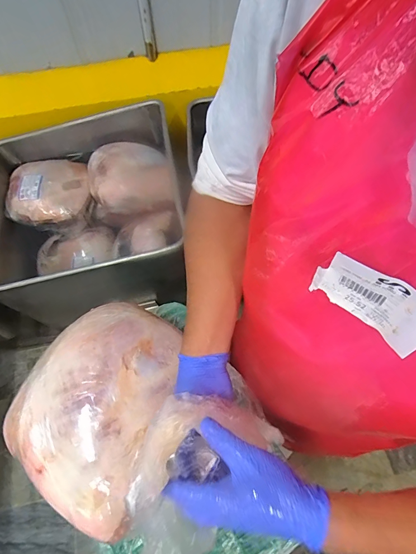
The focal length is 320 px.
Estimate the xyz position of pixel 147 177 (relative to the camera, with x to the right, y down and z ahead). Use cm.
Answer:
(-21.4, -35.0, 114.3)

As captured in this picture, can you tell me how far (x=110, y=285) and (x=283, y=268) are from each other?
849 millimetres

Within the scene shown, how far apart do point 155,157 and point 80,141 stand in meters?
0.34

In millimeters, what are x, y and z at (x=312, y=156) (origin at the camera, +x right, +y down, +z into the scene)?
(72, -83, 223)

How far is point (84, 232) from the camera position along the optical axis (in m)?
1.18

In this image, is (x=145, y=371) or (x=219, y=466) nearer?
(x=219, y=466)

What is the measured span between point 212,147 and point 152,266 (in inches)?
24.90

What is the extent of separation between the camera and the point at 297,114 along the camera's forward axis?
0.22m

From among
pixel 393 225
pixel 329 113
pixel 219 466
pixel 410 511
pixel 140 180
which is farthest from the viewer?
pixel 140 180

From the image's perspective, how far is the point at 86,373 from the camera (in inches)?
19.78

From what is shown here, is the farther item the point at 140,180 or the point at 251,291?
the point at 140,180

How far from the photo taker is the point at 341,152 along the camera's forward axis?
20.5cm

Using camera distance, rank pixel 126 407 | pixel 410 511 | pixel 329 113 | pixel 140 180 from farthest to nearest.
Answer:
pixel 140 180 → pixel 126 407 → pixel 410 511 → pixel 329 113

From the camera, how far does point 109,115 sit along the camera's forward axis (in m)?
1.17

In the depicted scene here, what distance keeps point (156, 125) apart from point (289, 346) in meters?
1.09

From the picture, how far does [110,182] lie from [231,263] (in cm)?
81.5

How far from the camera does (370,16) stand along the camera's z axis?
0.572ft

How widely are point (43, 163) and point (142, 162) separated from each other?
0.41 m

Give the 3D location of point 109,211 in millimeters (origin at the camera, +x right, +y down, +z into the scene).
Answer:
(-350, -233, 1149)

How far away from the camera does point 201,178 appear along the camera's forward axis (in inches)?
16.26

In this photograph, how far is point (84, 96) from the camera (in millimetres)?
1182

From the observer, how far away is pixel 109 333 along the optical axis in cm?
54.9

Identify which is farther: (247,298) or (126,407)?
(126,407)
